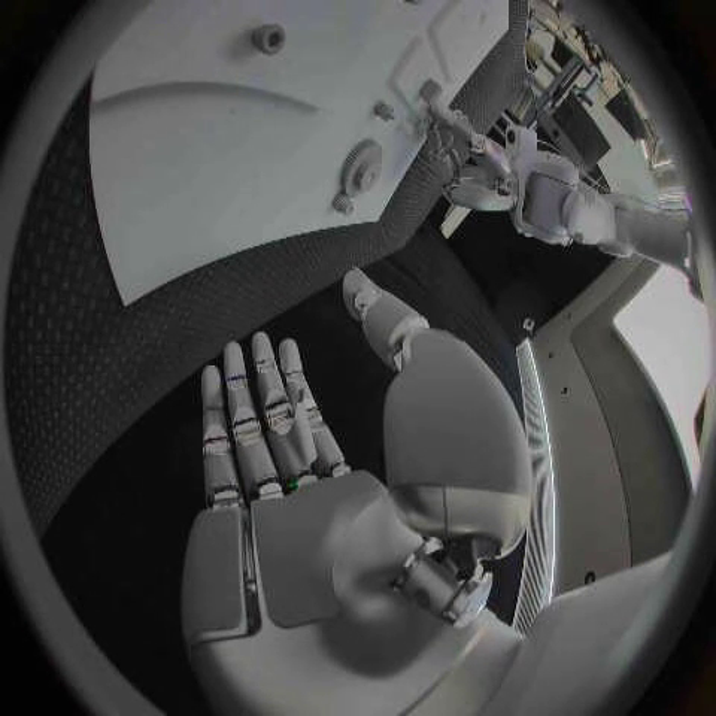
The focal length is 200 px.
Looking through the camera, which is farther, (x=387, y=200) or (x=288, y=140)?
(x=387, y=200)

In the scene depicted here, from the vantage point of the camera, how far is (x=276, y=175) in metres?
0.13

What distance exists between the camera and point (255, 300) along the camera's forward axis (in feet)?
0.80

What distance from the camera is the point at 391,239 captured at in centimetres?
54.3

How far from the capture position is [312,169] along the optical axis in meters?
0.15

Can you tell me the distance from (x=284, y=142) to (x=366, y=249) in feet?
1.16

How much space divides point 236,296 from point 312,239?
0.12m

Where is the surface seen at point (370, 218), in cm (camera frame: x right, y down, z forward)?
(3.2, -20.0, 32.8)

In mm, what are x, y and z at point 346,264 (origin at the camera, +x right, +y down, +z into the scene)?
(-13, -160, 417)

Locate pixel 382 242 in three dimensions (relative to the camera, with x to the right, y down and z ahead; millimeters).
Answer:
(80, -245, 499)

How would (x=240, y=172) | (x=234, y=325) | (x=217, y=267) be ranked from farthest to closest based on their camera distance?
1. (x=234, y=325)
2. (x=217, y=267)
3. (x=240, y=172)

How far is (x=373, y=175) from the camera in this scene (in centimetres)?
20.1

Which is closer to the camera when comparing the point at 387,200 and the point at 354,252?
the point at 387,200

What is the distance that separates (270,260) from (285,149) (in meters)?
0.11

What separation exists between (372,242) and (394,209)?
0.08 m

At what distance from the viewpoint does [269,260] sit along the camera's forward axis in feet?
0.70

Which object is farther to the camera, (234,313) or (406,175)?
(406,175)

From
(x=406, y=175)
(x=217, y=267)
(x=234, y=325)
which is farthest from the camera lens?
(x=406, y=175)

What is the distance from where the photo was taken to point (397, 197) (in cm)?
35.7

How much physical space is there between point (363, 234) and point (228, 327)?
0.28 m

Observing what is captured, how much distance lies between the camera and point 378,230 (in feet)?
1.37

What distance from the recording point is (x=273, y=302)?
0.28 metres

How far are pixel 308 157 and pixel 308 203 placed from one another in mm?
48
